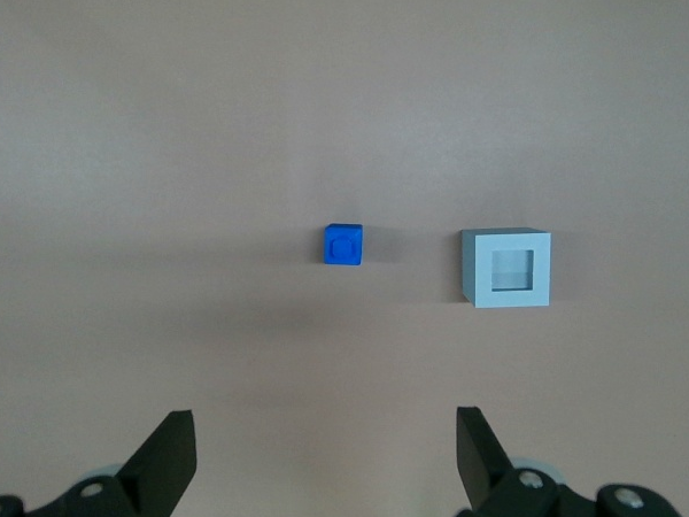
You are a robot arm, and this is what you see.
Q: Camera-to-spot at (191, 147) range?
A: 60.7 cm
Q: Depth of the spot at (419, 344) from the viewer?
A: 63.2 cm
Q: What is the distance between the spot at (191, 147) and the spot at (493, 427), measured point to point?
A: 58.8 cm
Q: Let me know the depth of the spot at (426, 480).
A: 66.4 cm
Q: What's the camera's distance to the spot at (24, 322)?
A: 66.3 cm
